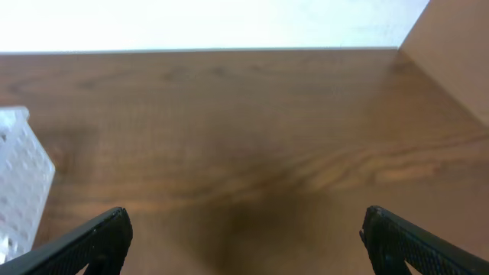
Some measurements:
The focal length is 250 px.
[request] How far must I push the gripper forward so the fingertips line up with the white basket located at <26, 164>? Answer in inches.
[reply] 5.5 inches
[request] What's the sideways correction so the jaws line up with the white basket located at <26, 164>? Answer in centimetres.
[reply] 22.0 centimetres to the left
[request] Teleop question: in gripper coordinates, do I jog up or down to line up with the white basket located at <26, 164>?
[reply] down
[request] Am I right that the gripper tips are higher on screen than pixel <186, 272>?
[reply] yes
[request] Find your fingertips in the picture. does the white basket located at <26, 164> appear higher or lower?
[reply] higher
